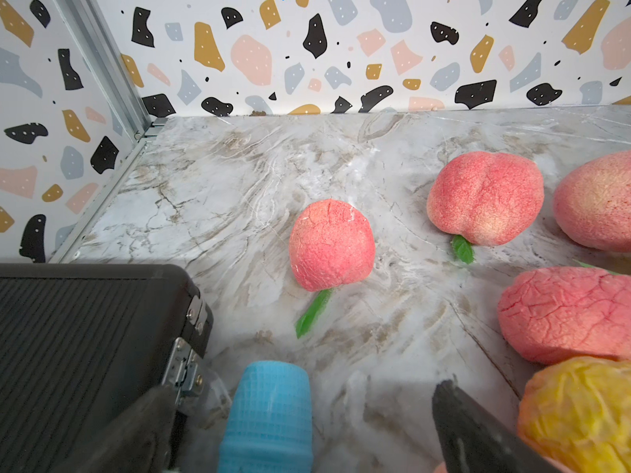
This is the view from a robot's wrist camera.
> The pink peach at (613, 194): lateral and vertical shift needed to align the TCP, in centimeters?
In the plane at right angles to the fingers, the tool must move to align with the pink peach at (613, 194) by 21.5 cm to the right and 3.5 cm up.
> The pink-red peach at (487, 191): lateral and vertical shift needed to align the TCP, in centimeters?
In the plane at right angles to the fingers, the tool must move to align with the pink-red peach at (487, 191) by 13.1 cm to the right and 3.6 cm up.
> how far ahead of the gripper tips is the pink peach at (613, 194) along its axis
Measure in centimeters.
The forward offset of the pink peach at (613, 194) from the gripper's fingertips along the tool axis is 11.6 cm.
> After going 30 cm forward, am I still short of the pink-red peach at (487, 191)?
No.
